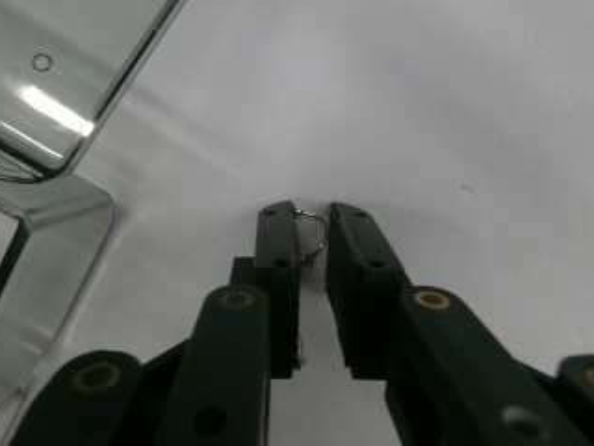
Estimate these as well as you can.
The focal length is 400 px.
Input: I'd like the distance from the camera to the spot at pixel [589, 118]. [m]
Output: Approximately 0.105 meters.
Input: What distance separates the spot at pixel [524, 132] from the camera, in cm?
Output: Roughly 10.5 centimeters from the viewpoint.
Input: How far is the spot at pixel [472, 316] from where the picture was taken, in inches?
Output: The camera is 2.6 inches from the spot at pixel [472, 316].
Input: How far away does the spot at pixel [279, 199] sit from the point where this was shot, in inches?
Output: Approximately 4.2 inches.
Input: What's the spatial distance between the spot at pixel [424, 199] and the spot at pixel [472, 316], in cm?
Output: My estimate is 4.8 centimeters.
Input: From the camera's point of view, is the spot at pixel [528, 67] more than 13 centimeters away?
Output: No
